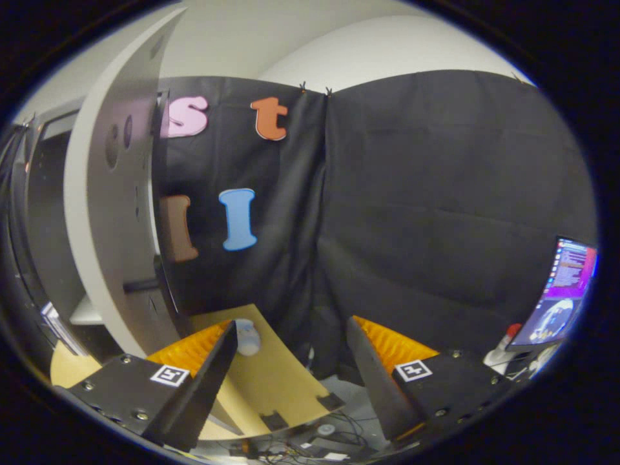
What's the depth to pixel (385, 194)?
approximately 71.8 centimeters
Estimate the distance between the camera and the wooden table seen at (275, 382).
approximately 46.5 centimeters
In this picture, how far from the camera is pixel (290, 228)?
approximately 93.8 centimeters
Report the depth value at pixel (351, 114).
approximately 74.5 centimeters
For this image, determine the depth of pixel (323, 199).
approximately 96.9 centimeters
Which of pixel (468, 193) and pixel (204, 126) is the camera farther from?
pixel (204, 126)
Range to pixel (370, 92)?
approximately 64.0 centimeters
